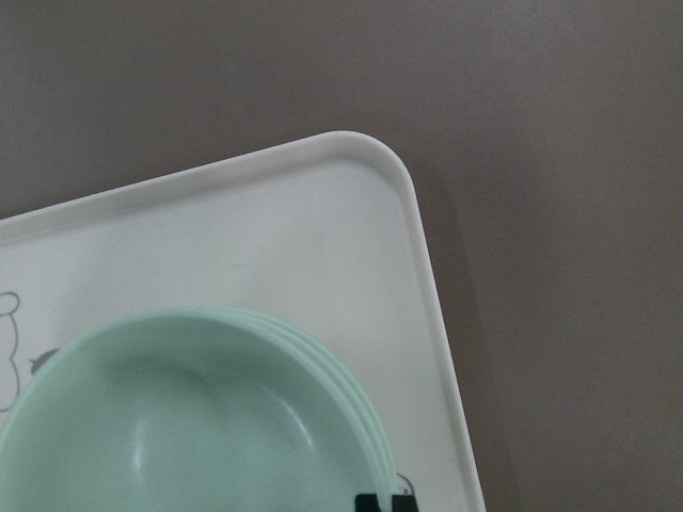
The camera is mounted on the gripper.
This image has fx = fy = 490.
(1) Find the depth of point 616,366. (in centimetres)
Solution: 21.3 centimetres
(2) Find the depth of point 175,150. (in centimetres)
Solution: 25.3 centimetres
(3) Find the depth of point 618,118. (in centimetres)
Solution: 21.6 centimetres
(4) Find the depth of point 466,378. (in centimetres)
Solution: 22.4 centimetres
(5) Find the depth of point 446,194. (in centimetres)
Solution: 22.8 centimetres
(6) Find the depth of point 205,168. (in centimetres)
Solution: 24.4 centimetres
